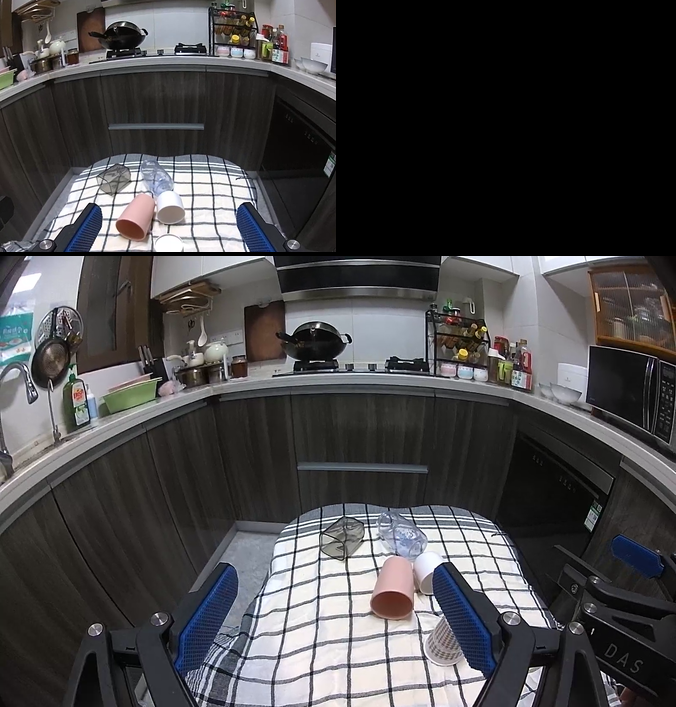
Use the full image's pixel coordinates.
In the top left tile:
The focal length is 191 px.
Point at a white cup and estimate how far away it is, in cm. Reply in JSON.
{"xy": [171, 207], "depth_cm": 43.9}
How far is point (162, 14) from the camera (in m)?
1.236
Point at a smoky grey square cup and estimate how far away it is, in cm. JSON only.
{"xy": [114, 178], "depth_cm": 57.2}
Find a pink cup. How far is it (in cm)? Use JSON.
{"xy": [133, 220], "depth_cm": 39.2}
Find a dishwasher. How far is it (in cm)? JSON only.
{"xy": [305, 144], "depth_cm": 65.9}
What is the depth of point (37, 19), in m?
1.069
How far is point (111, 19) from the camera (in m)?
1.269
